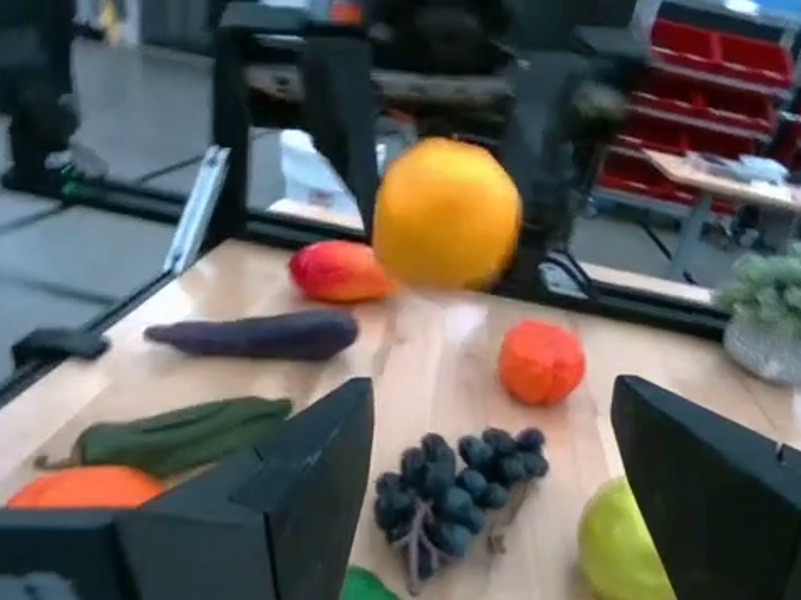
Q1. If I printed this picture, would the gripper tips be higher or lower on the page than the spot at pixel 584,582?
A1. higher

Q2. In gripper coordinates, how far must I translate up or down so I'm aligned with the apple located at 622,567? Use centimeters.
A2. down 17.0cm

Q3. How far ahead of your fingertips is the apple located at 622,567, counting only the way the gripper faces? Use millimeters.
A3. 118mm

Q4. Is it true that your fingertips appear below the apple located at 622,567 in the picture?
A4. no

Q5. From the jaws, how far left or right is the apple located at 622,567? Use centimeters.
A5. right 8.4cm

